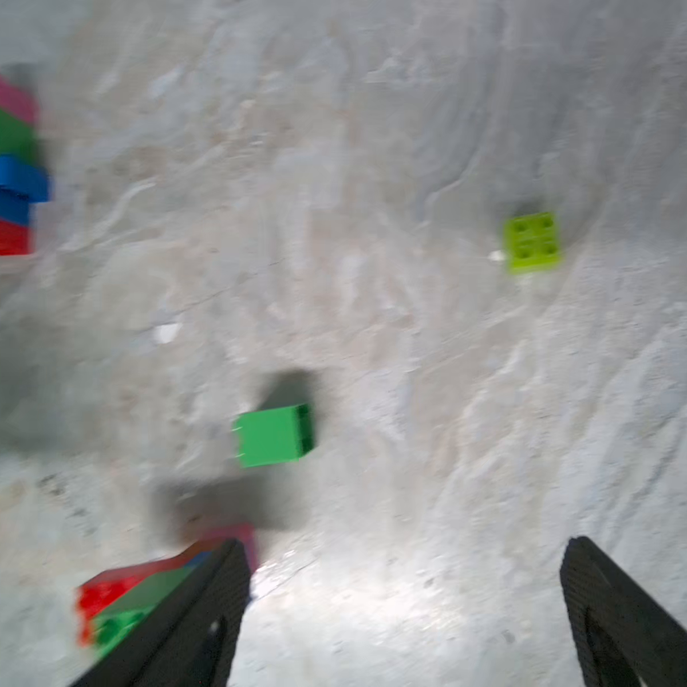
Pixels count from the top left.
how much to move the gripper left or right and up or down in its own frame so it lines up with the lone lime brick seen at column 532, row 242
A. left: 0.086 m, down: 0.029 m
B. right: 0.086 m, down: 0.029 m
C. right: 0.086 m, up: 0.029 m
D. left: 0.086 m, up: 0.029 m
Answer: C
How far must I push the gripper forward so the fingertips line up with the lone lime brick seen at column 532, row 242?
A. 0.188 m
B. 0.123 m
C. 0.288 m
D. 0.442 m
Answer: A
